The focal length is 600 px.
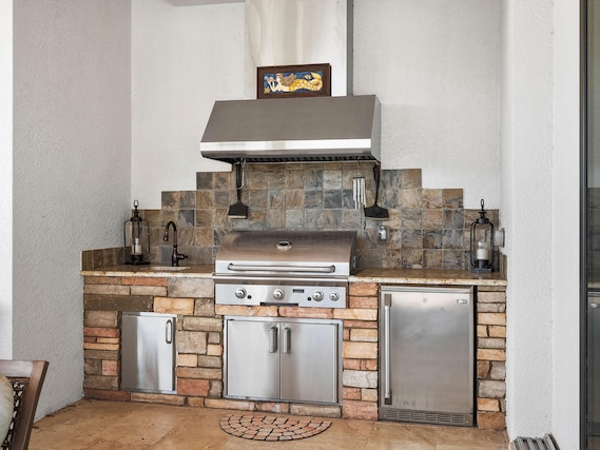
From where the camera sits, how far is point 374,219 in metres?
4.12

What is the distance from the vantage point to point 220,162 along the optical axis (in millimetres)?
4376

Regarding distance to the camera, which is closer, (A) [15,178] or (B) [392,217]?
(A) [15,178]

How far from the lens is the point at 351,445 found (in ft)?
10.2

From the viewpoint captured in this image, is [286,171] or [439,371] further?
[286,171]

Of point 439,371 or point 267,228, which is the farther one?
point 267,228

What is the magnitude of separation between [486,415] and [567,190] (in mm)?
1400

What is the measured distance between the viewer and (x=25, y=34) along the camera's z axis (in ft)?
11.0

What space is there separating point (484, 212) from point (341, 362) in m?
1.36

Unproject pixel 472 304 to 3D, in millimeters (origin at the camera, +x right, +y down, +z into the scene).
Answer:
(969, 443, 3353)

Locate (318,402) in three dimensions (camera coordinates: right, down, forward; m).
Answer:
(0.11, 1.06, 3.58)

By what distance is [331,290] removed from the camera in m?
3.53

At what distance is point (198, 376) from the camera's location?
12.2ft

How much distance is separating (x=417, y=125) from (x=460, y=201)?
59 centimetres

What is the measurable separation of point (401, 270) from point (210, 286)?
4.07 ft

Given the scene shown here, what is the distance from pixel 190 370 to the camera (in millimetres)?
3749

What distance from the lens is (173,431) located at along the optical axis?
3.32m

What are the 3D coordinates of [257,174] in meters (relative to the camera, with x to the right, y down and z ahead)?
(-0.30, -0.36, 4.31)

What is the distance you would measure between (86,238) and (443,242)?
2361 mm

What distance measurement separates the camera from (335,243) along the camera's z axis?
373 cm

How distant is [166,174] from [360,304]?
1.85m
